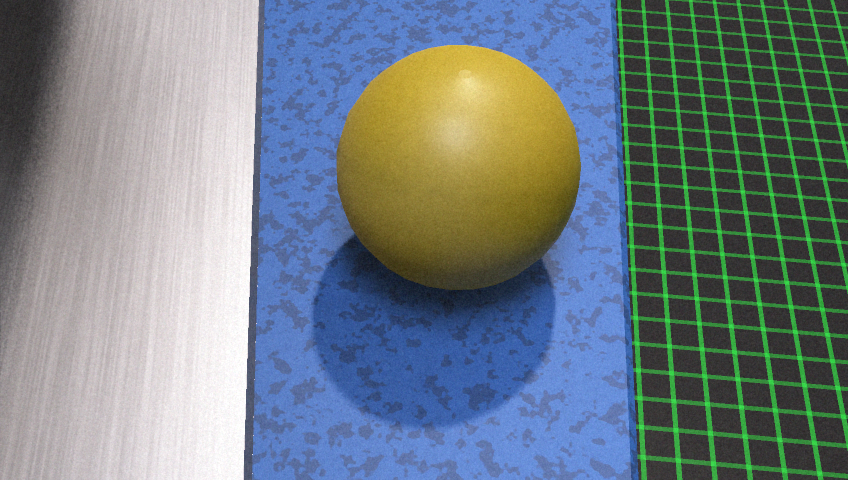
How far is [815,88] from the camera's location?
158.7cm

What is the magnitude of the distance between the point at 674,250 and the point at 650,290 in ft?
0.252

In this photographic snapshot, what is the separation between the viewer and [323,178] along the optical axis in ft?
0.946

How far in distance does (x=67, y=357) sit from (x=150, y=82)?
0.088 meters

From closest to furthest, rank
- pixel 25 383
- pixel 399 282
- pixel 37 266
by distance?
pixel 25 383, pixel 37 266, pixel 399 282

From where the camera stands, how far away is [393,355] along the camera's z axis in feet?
0.825

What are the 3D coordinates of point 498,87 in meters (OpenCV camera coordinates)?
(0.016, -0.032, 0.230)

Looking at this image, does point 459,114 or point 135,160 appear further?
point 135,160

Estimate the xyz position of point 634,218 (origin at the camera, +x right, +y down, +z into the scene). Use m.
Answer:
(0.274, -0.028, 1.405)

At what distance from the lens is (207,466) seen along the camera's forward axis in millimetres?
212

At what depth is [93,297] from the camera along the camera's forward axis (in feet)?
0.783

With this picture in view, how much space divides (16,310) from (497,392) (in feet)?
0.354

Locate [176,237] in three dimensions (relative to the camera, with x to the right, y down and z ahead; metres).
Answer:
(-0.057, -0.001, 0.251)

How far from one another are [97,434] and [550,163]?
0.357 ft

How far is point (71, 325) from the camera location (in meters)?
0.233

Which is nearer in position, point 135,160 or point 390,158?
point 390,158

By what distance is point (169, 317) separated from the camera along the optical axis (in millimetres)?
236

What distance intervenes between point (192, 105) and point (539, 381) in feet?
0.376

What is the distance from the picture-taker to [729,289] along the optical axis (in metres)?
1.331

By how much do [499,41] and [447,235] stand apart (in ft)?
0.386

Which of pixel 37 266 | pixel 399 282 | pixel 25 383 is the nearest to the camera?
pixel 25 383

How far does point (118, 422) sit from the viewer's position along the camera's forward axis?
0.218 m
